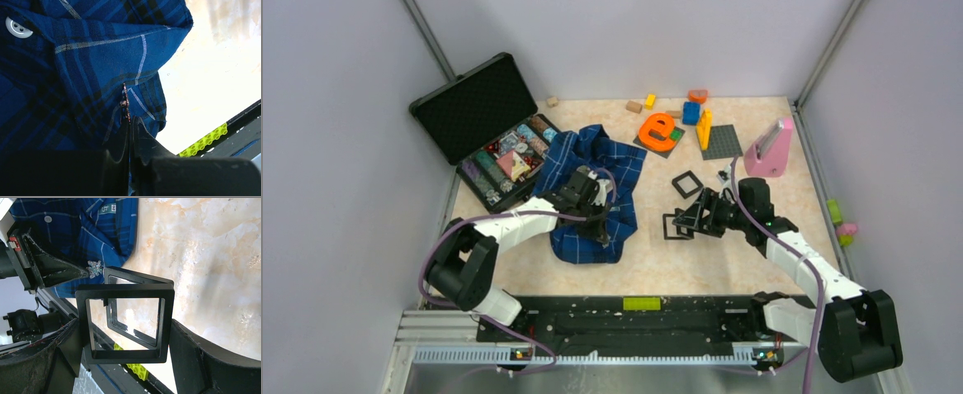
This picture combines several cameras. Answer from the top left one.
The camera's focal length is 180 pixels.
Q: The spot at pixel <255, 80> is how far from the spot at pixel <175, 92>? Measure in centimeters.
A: ~14.1 cm
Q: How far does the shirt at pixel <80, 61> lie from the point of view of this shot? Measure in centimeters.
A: ~10.4 cm
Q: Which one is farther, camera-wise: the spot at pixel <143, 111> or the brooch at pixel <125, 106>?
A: the spot at pixel <143, 111>
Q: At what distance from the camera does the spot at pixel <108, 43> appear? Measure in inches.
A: ~4.3 in
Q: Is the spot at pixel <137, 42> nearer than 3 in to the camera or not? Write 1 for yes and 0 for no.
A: 0
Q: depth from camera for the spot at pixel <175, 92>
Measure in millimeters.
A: ~203 mm
